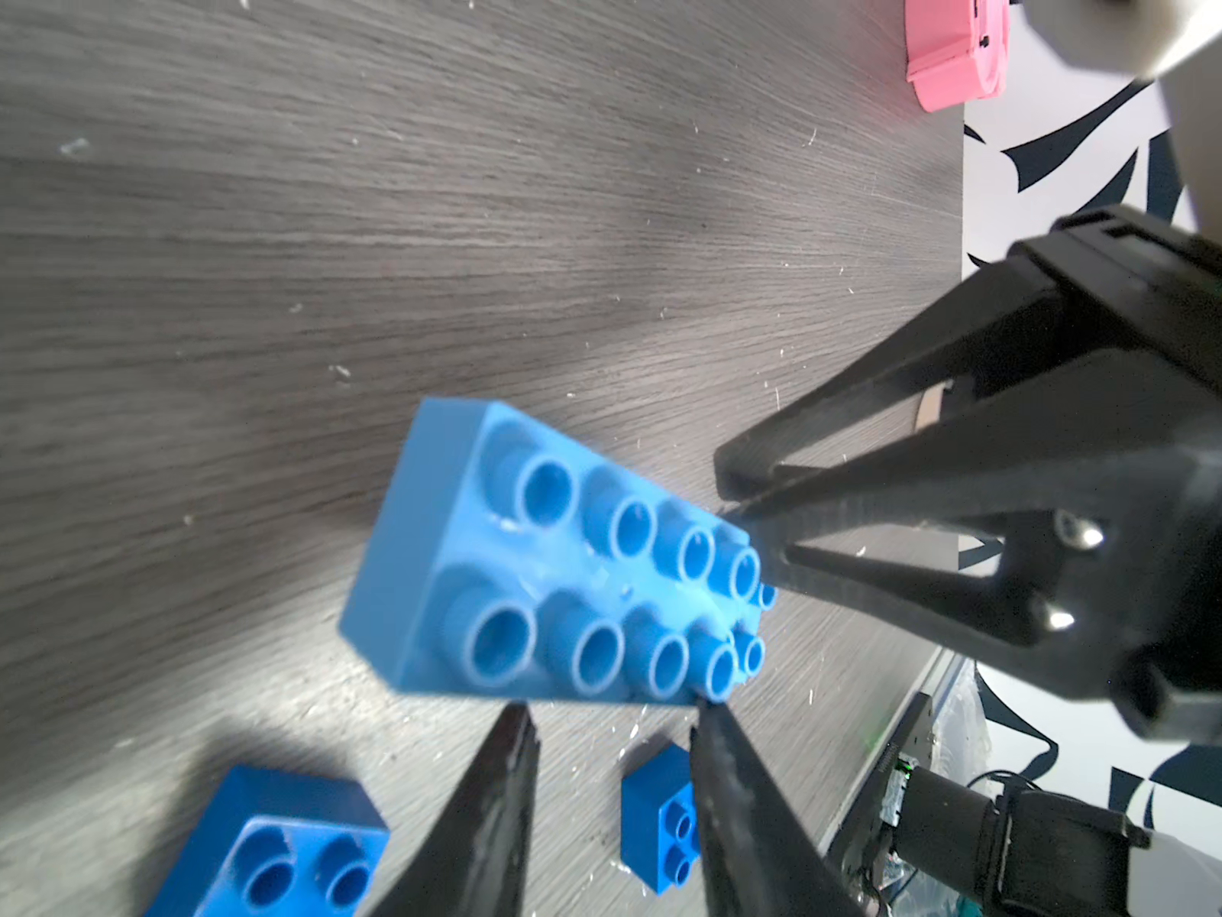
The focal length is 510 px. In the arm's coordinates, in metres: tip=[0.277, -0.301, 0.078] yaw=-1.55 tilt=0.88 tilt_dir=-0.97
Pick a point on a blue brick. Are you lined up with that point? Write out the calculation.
Blue brick: at (288, 842)
Spot straight below the gripper: (444, 637)
Error right in the picture ≈ -0.041 m
Error up in the picture ≈ -0.022 m
Picture right, in the arm's axes = (cos(yaw), sin(yaw)) = (cos(-1.55), sin(-1.55)) = (0.021, -1.000)
Picture up, in the arm's axes = (-sin(yaw), cos(yaw)) = (1.000, 0.021)
Move = error right · picture right + error up · picture up = -0.041 · (0.021, -1.000) + (-0.022) · (1.000, 0.021) = (-0.023, 0.041) m
Goal = tip + move = (0.277, -0.301) + (-0.023, 0.041) = (0.254, -0.260) m
Distance to move = √((-0.023)² + 0.041²) = 0.047 m
Lined up (within 0.02 m)? 0.047 ≥ 0.02, so no
